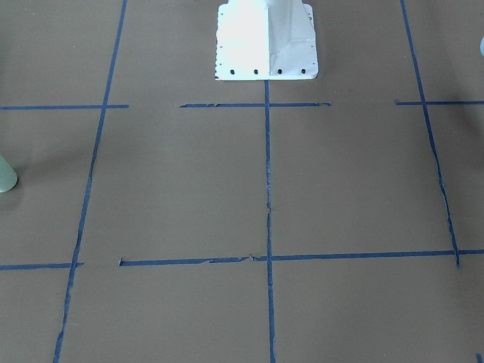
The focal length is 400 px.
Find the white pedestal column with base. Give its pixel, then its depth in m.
(256, 40), 0.995 m
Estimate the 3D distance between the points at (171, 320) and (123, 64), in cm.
66.9
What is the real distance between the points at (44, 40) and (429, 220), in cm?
108.9
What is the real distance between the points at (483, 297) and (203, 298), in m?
0.57
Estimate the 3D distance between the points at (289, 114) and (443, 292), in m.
0.54
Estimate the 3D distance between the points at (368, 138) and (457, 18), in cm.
50.8
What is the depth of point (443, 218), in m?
0.89
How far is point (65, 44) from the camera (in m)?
1.05
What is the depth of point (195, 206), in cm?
87.8
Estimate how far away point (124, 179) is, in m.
0.89
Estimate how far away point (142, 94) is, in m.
0.99
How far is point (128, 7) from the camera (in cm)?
111.5
